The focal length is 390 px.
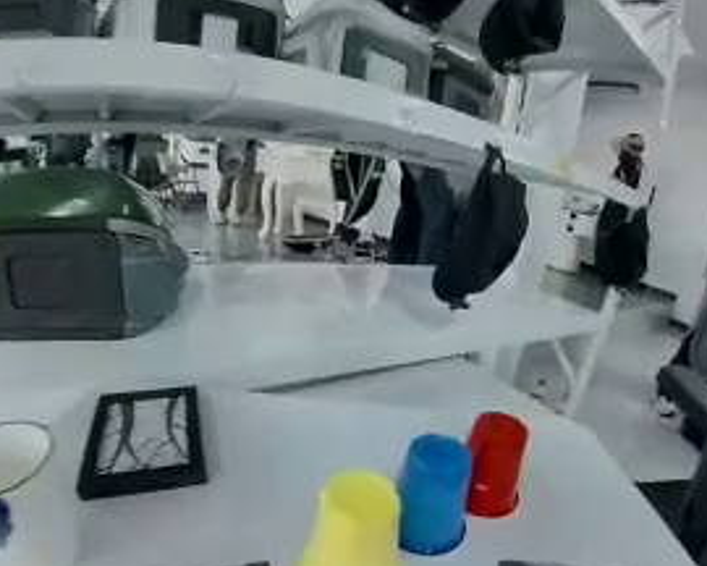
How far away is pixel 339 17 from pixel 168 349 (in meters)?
0.65

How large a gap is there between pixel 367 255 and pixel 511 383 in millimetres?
1925

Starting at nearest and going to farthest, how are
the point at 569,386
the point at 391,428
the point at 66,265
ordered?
the point at 391,428 < the point at 66,265 < the point at 569,386

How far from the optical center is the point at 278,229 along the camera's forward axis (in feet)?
12.88

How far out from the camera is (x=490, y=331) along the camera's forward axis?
2.821ft

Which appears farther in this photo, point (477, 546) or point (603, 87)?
point (603, 87)

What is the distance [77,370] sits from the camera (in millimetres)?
460

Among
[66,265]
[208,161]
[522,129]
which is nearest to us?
[66,265]

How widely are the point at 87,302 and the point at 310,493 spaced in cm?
44.2

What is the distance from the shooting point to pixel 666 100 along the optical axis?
1057 mm

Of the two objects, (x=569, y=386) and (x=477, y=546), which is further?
(x=569, y=386)

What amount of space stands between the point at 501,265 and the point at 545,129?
1.15m

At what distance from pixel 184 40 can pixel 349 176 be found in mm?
680

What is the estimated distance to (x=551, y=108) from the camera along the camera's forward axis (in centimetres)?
147.7

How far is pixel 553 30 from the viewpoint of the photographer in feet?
1.94

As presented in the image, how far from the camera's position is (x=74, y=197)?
500 mm

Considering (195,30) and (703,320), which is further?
(703,320)

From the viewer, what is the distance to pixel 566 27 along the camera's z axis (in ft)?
3.10

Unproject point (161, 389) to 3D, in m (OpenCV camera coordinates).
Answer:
(-0.225, 0.115, 0.424)

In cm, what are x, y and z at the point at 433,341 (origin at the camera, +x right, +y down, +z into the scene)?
(15.7, 11.4, 76.1)

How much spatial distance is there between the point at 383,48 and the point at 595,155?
4.55 m

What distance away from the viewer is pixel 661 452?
58.14 inches

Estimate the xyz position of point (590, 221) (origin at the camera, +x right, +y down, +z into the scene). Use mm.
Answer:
(2630, -786, 4076)
